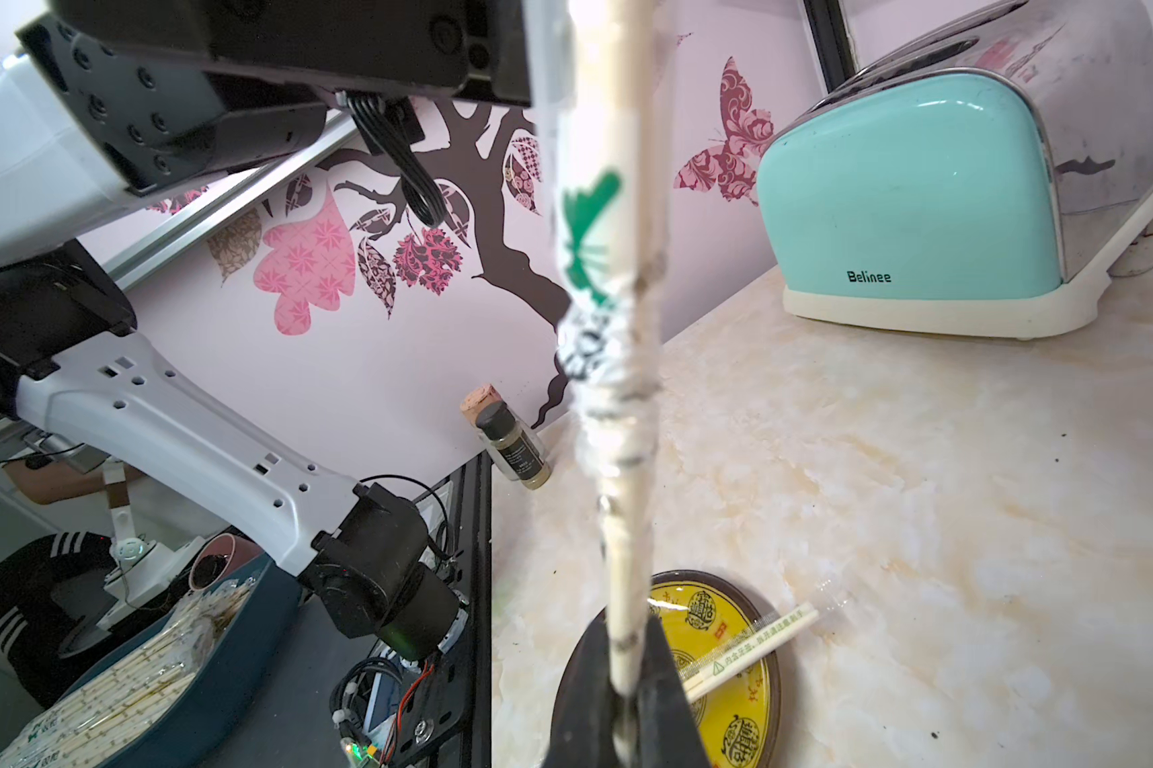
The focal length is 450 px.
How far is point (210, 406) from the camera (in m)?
0.33
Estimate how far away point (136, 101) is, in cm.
16.9
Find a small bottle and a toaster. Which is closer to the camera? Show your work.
Small bottle: pixel (509, 438), depth ≈ 52.8 cm
Toaster: pixel (962, 189), depth ≈ 31.1 cm
Compare the depths: 31.1 < 52.8
Closer to the camera: toaster
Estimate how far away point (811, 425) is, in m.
0.40
